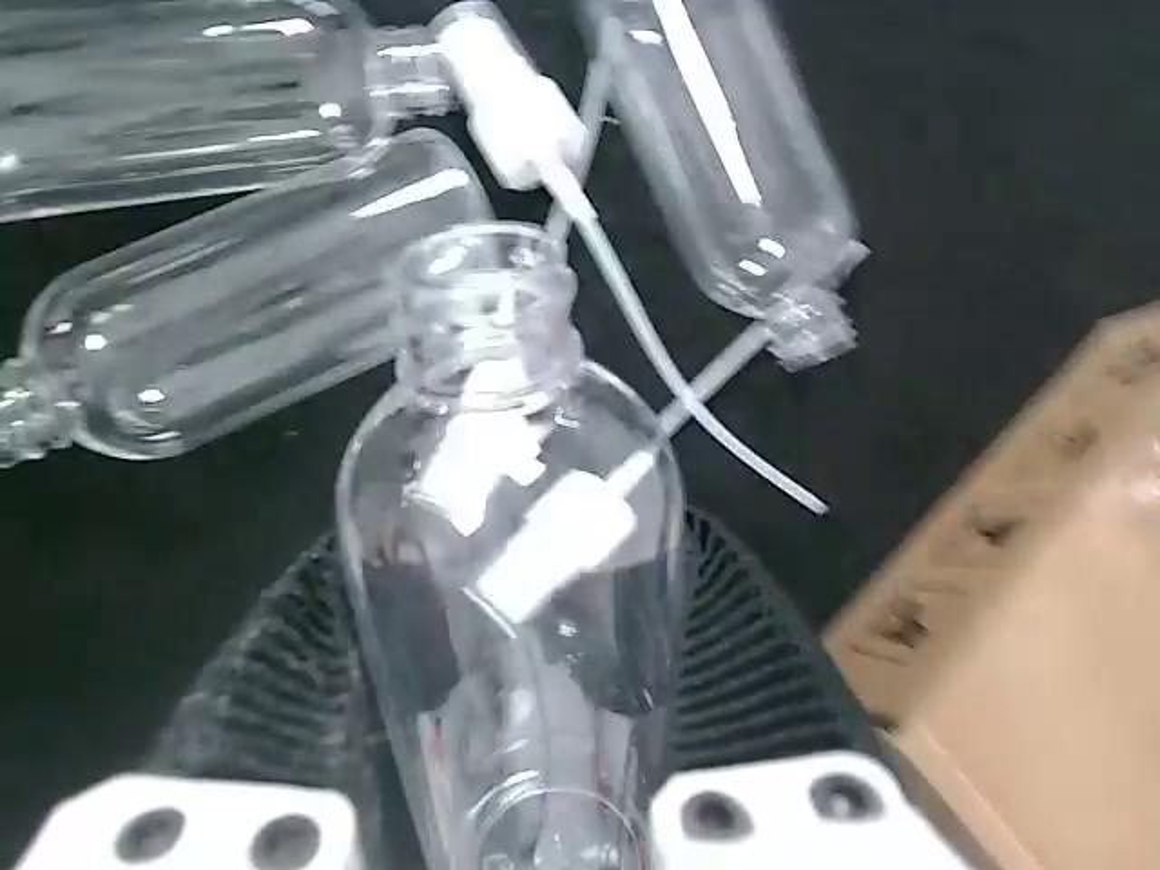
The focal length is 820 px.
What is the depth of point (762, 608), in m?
0.106
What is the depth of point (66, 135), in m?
0.172
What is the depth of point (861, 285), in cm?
23.3
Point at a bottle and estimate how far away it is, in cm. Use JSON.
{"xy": [256, 303], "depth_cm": 18.0}
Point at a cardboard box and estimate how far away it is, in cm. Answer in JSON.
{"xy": [1041, 756], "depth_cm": 22.2}
